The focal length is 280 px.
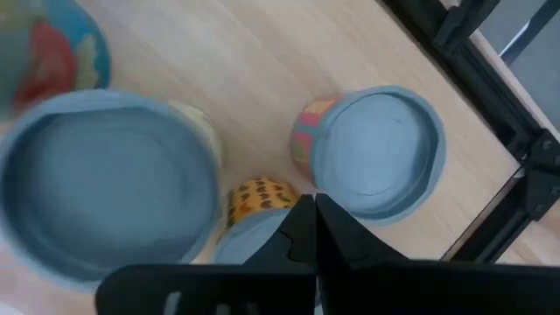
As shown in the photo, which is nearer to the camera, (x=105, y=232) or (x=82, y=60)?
(x=105, y=232)

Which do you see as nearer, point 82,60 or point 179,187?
point 179,187

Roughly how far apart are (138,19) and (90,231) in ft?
0.390

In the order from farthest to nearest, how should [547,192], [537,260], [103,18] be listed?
[537,260]
[547,192]
[103,18]

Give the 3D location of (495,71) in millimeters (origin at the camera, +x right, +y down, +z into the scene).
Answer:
(169, -71, 224)

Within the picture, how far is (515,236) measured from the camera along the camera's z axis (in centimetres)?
25.8

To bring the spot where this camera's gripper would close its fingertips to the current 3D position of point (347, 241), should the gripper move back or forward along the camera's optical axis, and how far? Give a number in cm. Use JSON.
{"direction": "back", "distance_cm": 3.9}

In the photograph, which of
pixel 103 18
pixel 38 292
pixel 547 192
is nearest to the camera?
pixel 103 18

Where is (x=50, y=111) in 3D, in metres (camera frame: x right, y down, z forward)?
(-0.070, -0.015, 0.084)

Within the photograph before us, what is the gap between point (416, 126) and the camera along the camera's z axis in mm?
137

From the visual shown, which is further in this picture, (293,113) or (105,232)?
(293,113)

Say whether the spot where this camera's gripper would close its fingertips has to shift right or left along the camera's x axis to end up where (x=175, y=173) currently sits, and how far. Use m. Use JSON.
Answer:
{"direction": "left", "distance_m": 0.048}

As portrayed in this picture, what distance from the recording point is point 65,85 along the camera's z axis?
121mm

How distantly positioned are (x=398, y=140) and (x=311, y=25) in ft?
0.290

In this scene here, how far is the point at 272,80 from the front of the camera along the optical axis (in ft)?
0.570

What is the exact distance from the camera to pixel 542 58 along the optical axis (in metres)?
0.238

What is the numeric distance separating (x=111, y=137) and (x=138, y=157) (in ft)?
0.034

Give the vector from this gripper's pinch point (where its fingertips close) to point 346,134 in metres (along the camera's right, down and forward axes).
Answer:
(0.019, -0.031, 0.024)

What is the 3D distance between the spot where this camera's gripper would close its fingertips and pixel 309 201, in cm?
1.2

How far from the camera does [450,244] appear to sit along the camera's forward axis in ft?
0.690

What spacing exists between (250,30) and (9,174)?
0.430ft

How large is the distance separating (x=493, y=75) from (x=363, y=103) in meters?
0.163

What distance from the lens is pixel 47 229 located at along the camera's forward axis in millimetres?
97

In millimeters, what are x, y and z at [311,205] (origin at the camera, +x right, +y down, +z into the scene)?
(9, 15, 94)

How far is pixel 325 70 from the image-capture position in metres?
0.177

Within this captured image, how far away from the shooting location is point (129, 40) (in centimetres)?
15.8

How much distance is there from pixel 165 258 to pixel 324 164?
0.077m
